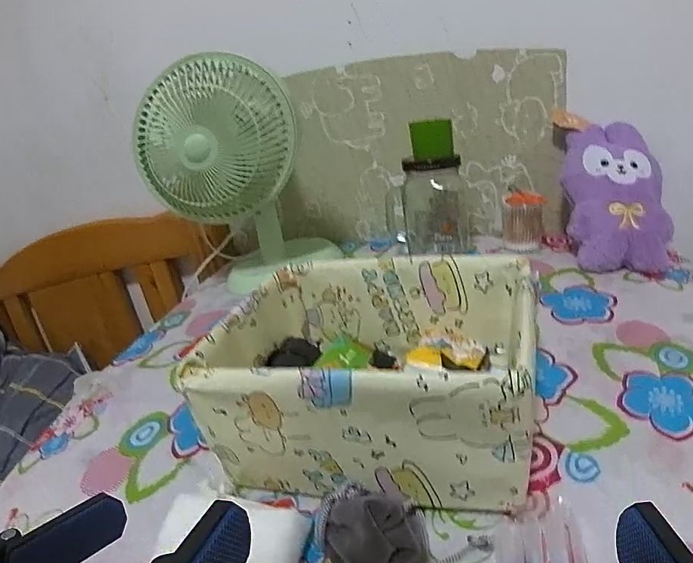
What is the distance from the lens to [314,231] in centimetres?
77.0

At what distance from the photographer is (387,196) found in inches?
27.93

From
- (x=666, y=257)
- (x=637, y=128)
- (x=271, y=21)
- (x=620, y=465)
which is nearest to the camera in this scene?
(x=620, y=465)

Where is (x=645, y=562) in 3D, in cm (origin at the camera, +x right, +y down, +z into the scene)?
(6.5, 6.1, 7.3)

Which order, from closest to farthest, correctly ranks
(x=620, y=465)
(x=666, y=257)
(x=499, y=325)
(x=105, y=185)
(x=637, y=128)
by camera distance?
1. (x=620, y=465)
2. (x=499, y=325)
3. (x=666, y=257)
4. (x=637, y=128)
5. (x=105, y=185)

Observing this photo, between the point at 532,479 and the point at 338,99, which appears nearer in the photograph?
the point at 532,479

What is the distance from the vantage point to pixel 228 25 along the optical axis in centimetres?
66.7

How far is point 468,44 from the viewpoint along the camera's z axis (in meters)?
0.584

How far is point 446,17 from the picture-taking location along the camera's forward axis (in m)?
0.577

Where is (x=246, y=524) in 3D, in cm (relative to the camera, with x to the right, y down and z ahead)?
(-2.8, 6.0, 10.5)

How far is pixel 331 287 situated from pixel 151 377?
0.242m

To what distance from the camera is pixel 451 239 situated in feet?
1.817

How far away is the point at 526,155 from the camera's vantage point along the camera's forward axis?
0.619 meters

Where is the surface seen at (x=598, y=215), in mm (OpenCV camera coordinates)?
(291, -89, 491)

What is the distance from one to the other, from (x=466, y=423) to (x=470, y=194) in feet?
1.706

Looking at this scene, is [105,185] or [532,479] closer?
[532,479]

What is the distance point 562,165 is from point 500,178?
0.093 meters

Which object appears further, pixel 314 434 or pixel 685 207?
pixel 685 207

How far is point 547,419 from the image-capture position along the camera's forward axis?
0.289 metres

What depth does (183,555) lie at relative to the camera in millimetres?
82

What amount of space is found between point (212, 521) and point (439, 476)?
15.6cm

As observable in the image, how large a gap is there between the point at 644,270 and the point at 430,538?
0.431 meters

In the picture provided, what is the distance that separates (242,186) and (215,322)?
168 mm
